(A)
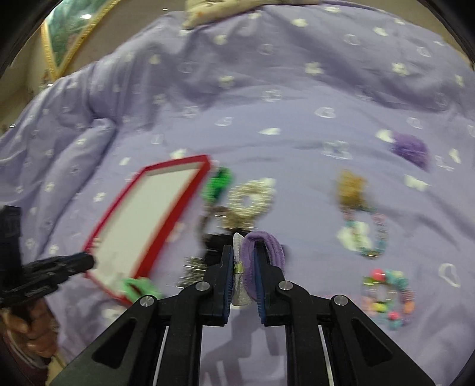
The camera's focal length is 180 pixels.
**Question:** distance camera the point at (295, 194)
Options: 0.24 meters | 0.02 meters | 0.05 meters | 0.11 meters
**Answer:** 0.24 meters

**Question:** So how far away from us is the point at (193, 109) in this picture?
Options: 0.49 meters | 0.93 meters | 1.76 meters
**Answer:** 0.49 meters

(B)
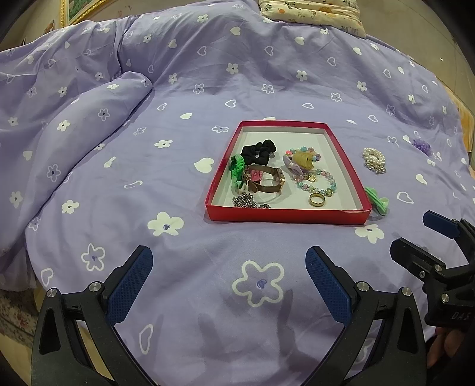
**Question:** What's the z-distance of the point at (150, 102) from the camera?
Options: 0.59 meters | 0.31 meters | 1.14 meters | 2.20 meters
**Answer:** 0.59 meters

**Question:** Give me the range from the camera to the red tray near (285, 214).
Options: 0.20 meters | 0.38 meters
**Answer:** 0.20 meters

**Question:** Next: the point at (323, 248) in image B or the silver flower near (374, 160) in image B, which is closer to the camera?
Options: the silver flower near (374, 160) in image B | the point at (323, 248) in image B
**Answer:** the point at (323, 248) in image B

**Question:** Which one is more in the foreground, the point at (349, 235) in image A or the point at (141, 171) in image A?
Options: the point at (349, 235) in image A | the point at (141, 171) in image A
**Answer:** the point at (349, 235) in image A

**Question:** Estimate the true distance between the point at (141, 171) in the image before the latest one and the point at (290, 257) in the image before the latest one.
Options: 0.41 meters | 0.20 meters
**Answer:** 0.41 meters

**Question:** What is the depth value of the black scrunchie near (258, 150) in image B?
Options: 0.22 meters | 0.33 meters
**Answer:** 0.33 meters

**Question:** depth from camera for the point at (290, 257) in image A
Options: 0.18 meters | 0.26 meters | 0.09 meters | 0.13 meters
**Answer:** 0.18 meters

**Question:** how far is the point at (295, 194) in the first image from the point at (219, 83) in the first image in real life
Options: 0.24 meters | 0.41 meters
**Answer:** 0.41 meters

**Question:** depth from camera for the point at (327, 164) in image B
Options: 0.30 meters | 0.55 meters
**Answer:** 0.30 meters

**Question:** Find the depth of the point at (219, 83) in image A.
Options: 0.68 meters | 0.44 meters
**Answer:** 0.44 meters

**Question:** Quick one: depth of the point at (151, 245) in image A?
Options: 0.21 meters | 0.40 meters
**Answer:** 0.21 meters

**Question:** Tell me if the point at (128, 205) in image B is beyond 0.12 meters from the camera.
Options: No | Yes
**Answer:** Yes

